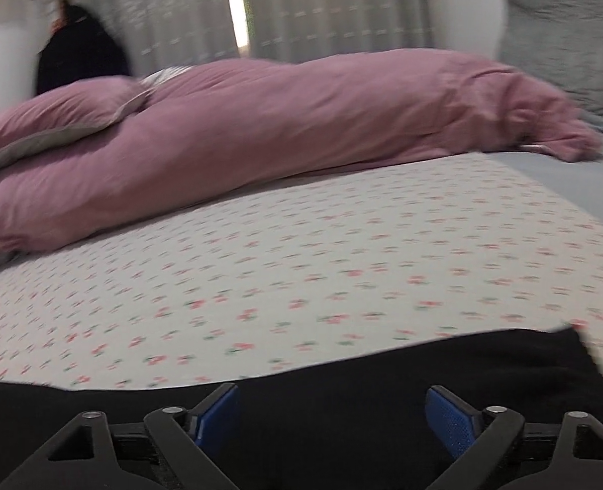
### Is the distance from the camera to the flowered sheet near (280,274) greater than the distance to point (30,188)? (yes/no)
no

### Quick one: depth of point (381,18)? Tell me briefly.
Roughly 1981 mm.

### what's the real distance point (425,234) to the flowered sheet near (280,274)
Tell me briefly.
159 mm

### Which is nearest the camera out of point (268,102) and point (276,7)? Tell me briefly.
The nearer one is point (268,102).

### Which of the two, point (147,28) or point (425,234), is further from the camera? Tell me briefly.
My answer is point (147,28).

